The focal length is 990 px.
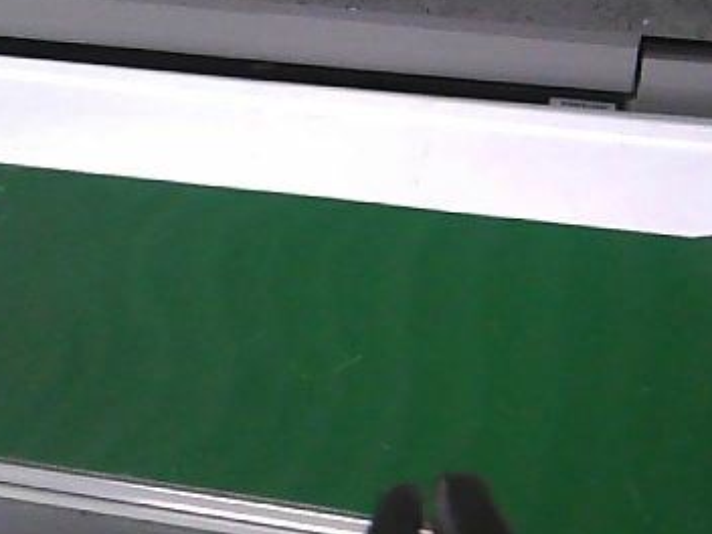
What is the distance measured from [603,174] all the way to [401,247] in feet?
0.550

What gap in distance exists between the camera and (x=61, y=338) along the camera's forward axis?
37.4 centimetres

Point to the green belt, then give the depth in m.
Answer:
[391,350], 0.354 m

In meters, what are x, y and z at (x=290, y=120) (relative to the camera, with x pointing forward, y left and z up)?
(0.579, 0.038, 0.085)

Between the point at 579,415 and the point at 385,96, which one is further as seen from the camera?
the point at 385,96

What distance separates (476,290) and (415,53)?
222mm

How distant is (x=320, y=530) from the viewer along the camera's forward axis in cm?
31.5

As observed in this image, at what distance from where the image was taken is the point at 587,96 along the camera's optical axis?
54.4 cm

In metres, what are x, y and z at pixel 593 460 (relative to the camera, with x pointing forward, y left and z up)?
(0.311, -0.076, -0.062)

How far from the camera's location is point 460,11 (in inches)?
20.10

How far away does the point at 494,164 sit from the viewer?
52.8cm

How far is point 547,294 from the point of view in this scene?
0.366 meters

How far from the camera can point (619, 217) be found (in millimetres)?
487

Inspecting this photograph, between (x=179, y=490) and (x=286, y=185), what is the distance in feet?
0.794

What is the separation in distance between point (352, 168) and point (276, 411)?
226 millimetres

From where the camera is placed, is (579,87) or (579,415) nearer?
(579,415)

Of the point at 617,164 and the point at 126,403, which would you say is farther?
the point at 617,164

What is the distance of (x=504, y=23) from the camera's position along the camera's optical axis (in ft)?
1.675
